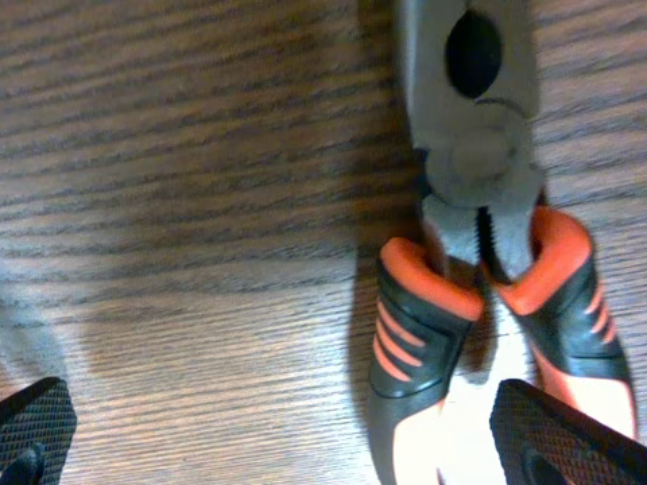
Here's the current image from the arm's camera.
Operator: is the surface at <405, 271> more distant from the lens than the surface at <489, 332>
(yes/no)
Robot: no
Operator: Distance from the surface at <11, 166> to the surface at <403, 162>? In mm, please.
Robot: 71 mm
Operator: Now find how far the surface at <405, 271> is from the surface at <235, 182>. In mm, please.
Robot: 34 mm
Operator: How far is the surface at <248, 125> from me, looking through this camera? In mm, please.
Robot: 75 mm
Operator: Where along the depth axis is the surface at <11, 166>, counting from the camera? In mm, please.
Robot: 74 mm
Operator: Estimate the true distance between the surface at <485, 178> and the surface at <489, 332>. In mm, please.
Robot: 44 mm
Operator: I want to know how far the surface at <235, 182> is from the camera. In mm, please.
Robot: 79 mm
